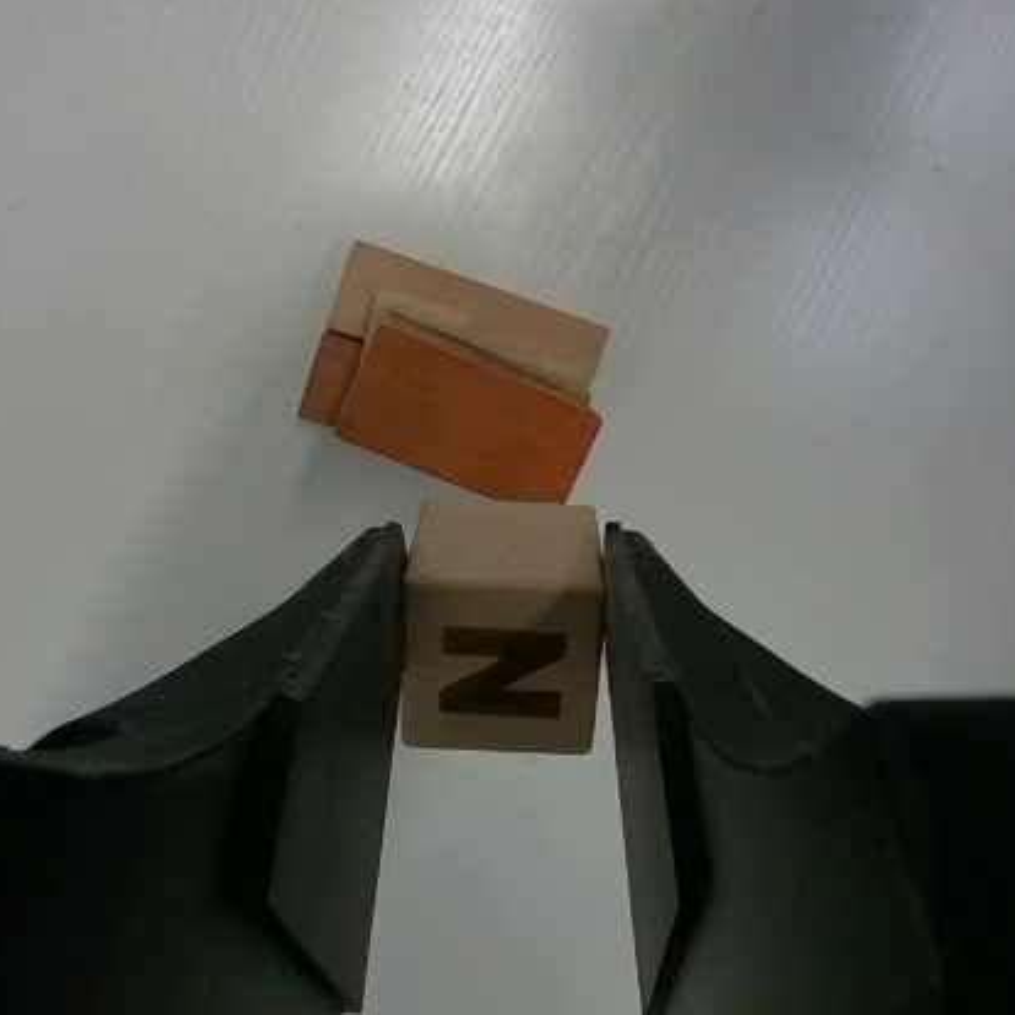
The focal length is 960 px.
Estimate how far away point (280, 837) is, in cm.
7.4
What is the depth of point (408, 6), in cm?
30.8
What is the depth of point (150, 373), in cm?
32.0
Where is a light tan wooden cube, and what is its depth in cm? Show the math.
Pixel: (501, 574)
Edge pixels: (500, 748), (506, 503)
Span in pixels = √((506 - 500)² + (748 - 503)²) = 245 px
Physical span ≈ 3.8 cm
Distance from the camera = focal length · physical span / span in pixels = 960 · 3.8 / 245 = 14.9 cm
